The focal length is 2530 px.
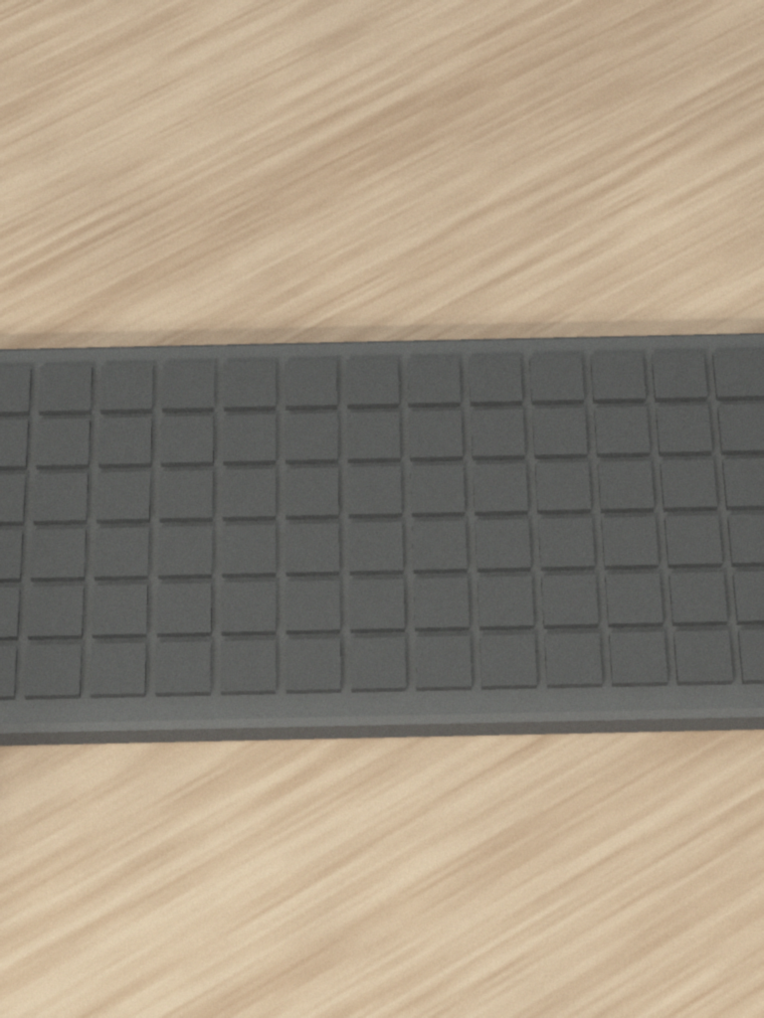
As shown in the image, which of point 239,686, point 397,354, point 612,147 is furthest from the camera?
point 612,147

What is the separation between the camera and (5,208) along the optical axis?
0.832 metres

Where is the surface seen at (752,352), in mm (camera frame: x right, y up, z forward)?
(115, 49, 785)

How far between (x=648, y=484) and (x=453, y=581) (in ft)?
0.221

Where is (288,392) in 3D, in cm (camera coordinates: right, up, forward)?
(-2.9, 3.6, 78.0)

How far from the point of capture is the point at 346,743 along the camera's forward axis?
744 millimetres

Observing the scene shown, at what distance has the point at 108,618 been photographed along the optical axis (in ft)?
2.444

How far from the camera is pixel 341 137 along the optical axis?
2.769ft

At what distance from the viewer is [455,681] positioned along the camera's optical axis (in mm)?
735

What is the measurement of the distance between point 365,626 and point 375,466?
2.17 inches

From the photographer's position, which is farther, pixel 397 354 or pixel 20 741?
pixel 397 354

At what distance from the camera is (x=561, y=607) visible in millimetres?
745

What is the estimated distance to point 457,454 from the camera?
0.769m

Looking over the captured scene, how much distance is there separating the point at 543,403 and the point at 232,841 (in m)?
0.166

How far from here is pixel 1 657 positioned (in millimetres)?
739

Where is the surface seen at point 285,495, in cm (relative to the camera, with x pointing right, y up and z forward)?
(-2.9, 0.4, 76.7)

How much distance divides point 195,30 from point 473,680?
0.265 metres

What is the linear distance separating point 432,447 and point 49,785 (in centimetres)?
15.4

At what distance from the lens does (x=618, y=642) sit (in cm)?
74.0

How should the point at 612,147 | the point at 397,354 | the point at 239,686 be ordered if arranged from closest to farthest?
1. the point at 239,686
2. the point at 397,354
3. the point at 612,147

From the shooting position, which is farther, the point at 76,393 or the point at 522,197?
the point at 522,197
